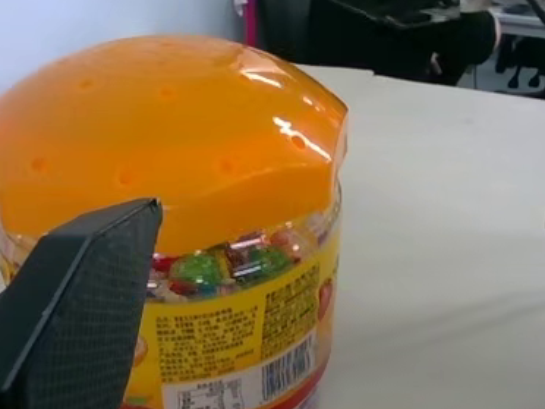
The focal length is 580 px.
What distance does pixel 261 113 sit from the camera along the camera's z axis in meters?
0.184

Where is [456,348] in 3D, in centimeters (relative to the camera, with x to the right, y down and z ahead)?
(11.9, 9.3, 36.8)

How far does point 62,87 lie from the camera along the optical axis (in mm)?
196

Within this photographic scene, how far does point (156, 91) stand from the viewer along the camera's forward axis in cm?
18.9

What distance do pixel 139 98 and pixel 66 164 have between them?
32 millimetres

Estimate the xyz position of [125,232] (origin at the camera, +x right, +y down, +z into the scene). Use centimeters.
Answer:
(-2.2, 0.4, 8.8)

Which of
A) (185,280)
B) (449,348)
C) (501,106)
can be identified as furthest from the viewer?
(501,106)

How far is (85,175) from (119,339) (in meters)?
0.095

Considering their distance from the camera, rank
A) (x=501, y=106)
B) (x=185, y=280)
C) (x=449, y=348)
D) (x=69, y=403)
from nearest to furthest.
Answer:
1. (x=69, y=403)
2. (x=185, y=280)
3. (x=449, y=348)
4. (x=501, y=106)

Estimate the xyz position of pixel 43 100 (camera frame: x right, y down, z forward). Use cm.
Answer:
(-7.4, -3.4, 19.1)

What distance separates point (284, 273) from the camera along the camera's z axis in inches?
7.42

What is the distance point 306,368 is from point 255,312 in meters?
0.049

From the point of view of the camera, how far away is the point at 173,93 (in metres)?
0.188

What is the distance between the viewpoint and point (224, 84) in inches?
7.53

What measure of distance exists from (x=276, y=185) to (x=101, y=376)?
0.106 metres

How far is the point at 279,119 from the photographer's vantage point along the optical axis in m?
0.184

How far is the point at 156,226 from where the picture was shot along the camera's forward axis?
104 millimetres

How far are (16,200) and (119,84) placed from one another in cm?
4.9

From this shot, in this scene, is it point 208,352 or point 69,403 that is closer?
point 69,403

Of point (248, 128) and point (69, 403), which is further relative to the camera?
point (248, 128)

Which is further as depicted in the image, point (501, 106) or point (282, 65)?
point (501, 106)

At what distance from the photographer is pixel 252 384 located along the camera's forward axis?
0.204 meters
